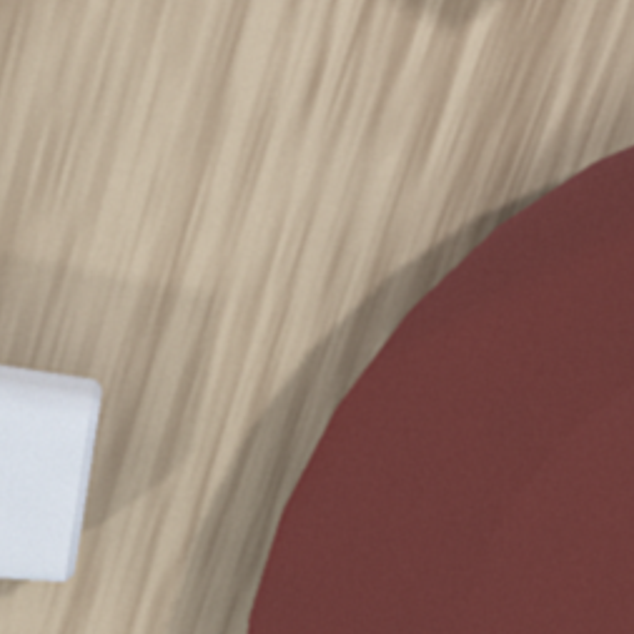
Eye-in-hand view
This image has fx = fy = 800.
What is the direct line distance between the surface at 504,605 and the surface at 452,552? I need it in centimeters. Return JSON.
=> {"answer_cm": 2.3}
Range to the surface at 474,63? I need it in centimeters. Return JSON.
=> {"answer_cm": 15.9}
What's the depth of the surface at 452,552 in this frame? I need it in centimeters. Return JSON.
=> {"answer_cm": 16.8}
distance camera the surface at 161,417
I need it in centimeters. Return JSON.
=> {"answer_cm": 15.8}
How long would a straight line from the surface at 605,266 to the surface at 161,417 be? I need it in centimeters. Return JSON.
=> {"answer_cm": 9.2}
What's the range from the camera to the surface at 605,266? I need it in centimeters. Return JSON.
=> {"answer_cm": 15.6}
